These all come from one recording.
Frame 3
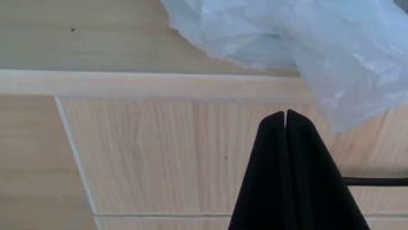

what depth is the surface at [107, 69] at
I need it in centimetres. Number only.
27.3

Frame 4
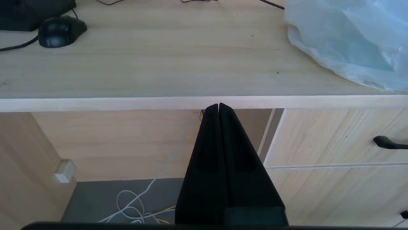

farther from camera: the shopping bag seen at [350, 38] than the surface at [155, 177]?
no

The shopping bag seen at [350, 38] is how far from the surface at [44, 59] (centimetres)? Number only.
46.1

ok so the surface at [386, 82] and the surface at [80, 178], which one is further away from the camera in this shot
surface at [80, 178]

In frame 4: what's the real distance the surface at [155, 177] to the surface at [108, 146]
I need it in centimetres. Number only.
36.1

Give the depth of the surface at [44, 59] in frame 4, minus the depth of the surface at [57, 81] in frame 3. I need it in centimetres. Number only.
4.3

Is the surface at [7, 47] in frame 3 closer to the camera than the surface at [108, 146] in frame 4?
yes

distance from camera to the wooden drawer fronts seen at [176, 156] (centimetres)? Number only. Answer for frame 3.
31.7

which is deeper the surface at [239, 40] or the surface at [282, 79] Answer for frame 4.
surface at [239, 40]

